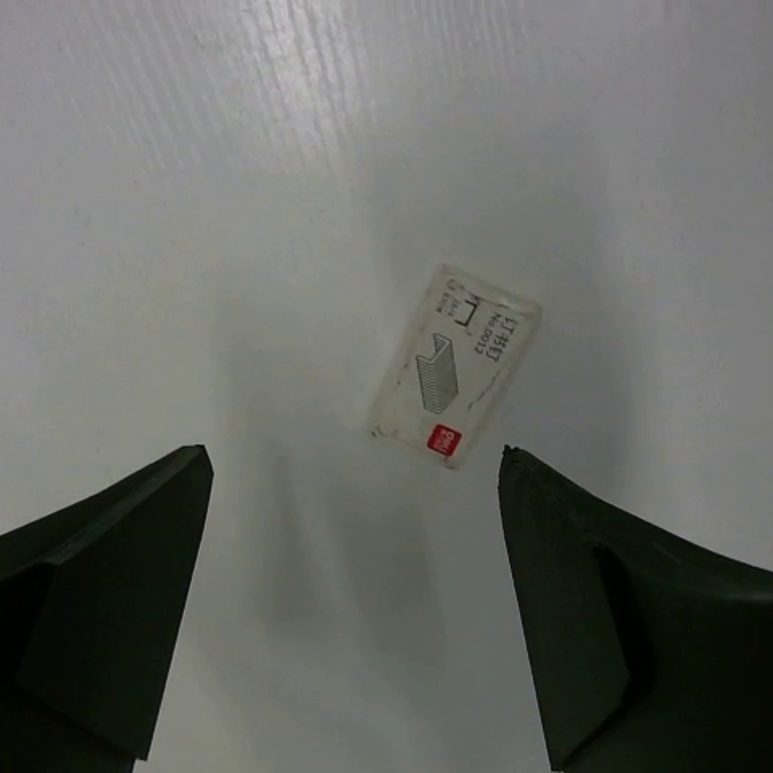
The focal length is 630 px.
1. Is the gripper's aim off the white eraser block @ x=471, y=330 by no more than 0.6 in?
no
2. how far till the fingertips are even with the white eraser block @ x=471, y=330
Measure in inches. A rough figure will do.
2 in
